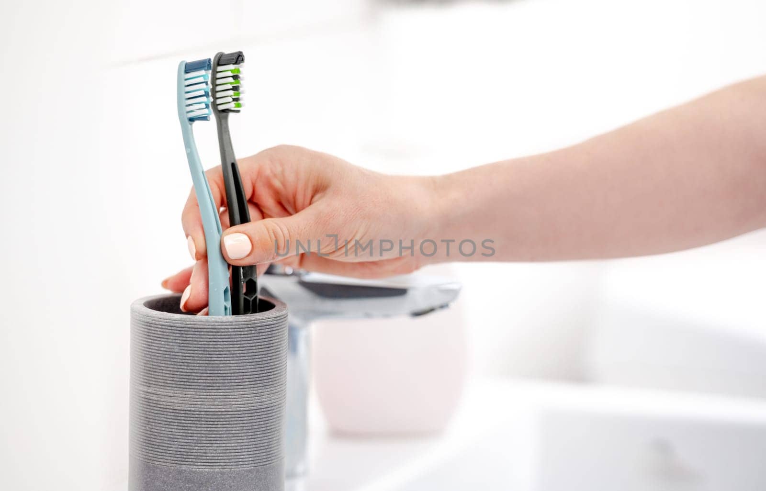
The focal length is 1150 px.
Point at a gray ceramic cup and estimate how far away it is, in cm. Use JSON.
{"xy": [207, 397], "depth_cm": 54.0}
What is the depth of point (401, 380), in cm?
86.6
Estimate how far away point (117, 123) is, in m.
0.665
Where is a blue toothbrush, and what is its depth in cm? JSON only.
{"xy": [208, 207], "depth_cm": 56.4}
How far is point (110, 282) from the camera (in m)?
0.673
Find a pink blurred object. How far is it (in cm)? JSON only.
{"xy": [390, 373], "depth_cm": 86.3}
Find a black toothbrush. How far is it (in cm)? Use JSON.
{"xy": [231, 171], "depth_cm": 57.4}
